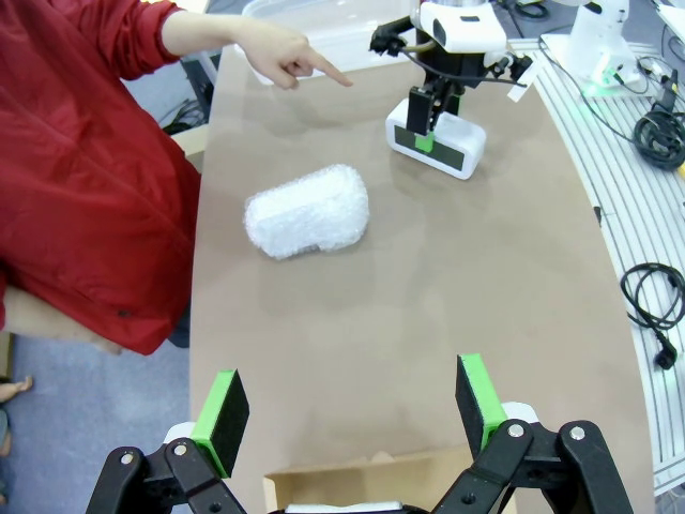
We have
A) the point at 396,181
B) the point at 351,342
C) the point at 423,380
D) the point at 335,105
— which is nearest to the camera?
the point at 423,380

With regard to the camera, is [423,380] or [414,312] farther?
[414,312]

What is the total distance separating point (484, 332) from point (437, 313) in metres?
0.064

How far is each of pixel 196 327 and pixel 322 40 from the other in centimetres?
48.8

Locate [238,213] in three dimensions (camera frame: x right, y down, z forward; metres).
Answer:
(-0.163, -0.076, 0.576)

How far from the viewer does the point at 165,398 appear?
4.730 ft

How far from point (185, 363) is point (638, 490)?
1564 mm

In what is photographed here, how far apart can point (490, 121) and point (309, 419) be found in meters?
0.516

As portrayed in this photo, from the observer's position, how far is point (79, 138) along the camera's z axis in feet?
1.376

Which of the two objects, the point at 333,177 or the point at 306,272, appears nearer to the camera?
the point at 333,177

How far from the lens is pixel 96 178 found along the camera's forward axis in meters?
0.443

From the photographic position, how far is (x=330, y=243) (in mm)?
493

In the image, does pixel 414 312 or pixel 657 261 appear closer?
pixel 414 312

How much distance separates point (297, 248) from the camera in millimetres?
501

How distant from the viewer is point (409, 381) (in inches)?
17.51

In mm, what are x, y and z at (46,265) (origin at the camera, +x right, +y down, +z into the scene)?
(-400, 2, 412)

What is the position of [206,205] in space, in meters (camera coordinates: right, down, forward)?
(-0.223, -0.094, 0.592)

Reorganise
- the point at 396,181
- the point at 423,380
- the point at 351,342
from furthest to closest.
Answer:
the point at 396,181
the point at 351,342
the point at 423,380

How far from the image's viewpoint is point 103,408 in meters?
1.459

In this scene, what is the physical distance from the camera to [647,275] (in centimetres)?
55.1

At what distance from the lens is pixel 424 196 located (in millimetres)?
535

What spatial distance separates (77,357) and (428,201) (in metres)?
1.876

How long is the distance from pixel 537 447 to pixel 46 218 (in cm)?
53.4
